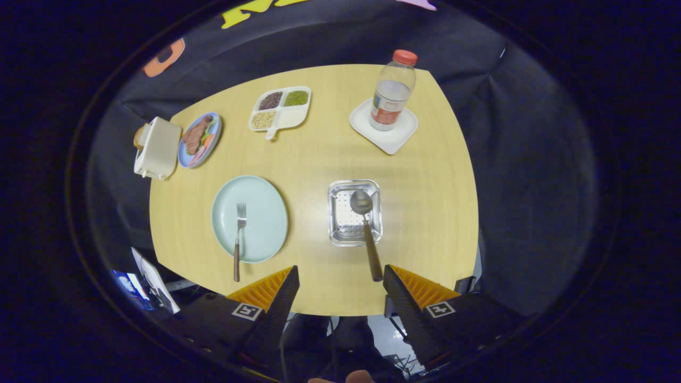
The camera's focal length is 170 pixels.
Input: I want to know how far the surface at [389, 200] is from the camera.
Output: 13.1 inches.
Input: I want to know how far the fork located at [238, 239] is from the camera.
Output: 12.3 inches.
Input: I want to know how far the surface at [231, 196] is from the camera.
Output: 13.3 inches.
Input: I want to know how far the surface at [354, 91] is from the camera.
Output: 15.1 inches.
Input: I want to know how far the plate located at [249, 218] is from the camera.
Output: 13.2 inches.
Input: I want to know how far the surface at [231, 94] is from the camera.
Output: 15.9 inches.
